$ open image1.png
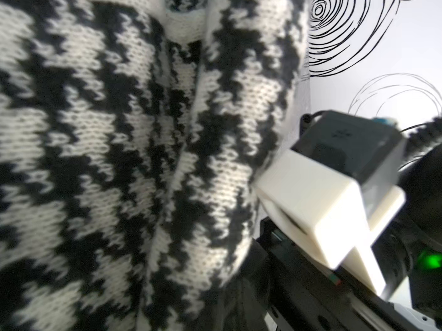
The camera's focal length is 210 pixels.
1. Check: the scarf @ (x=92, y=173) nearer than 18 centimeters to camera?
yes
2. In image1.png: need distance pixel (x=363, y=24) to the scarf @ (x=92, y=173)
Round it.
approx. 65 centimeters
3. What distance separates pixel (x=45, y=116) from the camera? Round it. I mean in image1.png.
approx. 7 centimeters
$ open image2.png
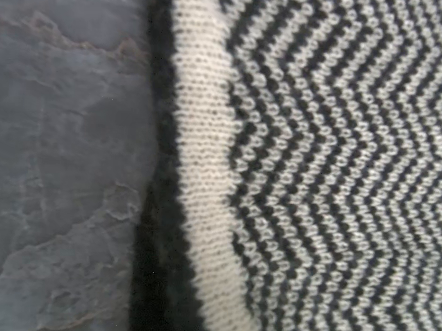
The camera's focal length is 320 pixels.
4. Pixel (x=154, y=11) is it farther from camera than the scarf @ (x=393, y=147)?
no
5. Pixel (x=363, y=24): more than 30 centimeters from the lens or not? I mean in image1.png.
yes
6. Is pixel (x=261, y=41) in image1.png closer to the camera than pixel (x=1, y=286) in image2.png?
yes
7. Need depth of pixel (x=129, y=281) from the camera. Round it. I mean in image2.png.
approx. 10 centimeters
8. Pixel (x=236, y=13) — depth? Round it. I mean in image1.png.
approx. 7 centimeters
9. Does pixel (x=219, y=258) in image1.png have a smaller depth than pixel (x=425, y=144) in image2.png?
yes
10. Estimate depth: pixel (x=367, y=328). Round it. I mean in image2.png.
approx. 12 centimeters
